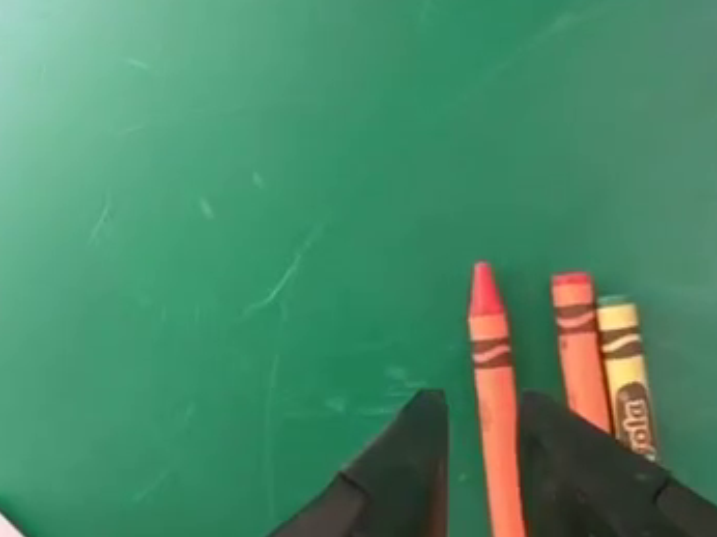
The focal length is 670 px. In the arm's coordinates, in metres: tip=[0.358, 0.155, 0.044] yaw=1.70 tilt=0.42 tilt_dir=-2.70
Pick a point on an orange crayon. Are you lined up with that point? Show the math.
Orange crayon: at (488, 320)
Spot straight below the gripper: (493, 398)
Gap right in the image ≈ -0.001 m
Gap up in the image ≈ 0.016 m
Image right, in the arm's axes = (cos(yaw), sin(yaw)) = (cos(1.70), sin(1.70)) = (-0.129, 0.992)
Image up, in the arm's axes = (-sin(yaw), cos(yaw)) = (-0.992, -0.129)
Move = gap right × image right + gap up × image up = -0.001 × (-0.129, 0.992) + 0.016 × (-0.992, -0.129) = (-0.016, -0.003) m
Goal = tip + move = (0.358, 0.155) + (-0.016, -0.003) = (0.342, 0.152) m
Length of the move = √((-0.016)² + (-0.003)²) = 0.016 m
Lined up (within 0.02 m)? 0.016 < 0.02, so yes
